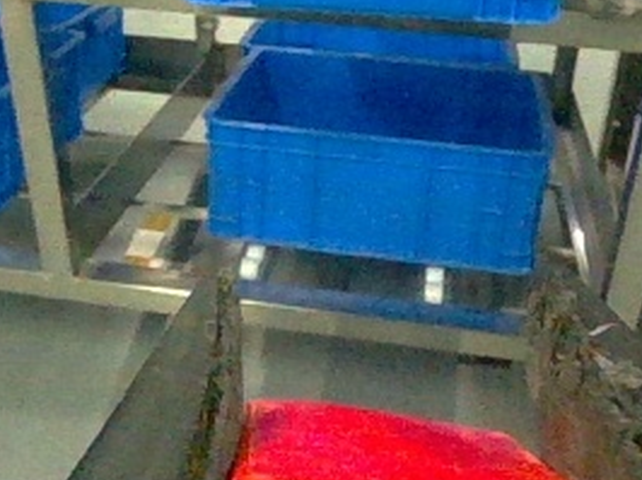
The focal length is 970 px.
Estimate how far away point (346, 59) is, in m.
1.439
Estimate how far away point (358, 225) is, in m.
1.204
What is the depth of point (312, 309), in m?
1.141
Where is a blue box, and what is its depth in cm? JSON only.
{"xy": [401, 160], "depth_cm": 115.4}
